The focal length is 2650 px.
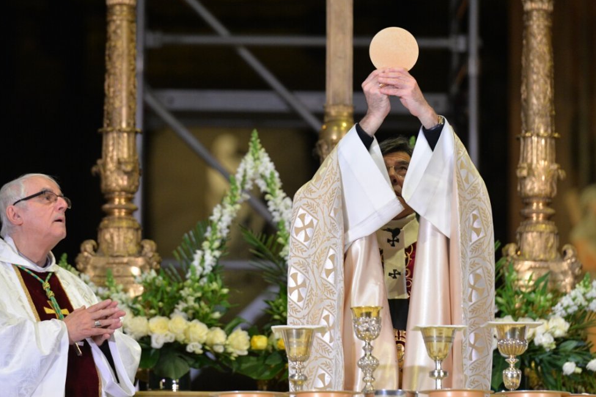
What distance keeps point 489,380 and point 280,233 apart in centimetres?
308

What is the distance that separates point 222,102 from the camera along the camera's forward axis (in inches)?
704

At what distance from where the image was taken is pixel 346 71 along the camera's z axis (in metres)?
13.0

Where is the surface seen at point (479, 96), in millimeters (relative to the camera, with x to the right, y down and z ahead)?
(1178, -660, 17229)

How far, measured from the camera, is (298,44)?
663 inches

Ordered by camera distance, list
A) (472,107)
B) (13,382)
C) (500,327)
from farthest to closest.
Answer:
(472,107) → (13,382) → (500,327)

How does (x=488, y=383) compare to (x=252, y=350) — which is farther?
(x=252, y=350)

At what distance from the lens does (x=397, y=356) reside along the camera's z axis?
9.41m

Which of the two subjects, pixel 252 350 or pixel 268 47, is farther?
pixel 268 47

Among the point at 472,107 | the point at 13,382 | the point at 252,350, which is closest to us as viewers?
the point at 13,382

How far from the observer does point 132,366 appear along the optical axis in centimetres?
1034

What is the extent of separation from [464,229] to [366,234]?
35cm

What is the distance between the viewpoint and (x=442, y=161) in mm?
9301

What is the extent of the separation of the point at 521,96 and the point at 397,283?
14.1 feet

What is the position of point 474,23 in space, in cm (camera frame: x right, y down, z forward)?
(103, -102, 1545)

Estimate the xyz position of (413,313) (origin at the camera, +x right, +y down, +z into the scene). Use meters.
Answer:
(0.40, 0.40, 9.23)

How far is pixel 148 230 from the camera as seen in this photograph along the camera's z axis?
702 inches

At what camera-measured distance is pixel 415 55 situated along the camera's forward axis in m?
9.00

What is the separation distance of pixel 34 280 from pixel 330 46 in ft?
10.2

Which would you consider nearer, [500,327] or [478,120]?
[500,327]

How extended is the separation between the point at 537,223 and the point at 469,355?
3653 mm

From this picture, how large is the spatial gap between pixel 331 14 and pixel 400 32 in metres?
4.16

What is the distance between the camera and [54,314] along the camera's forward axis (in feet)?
33.9
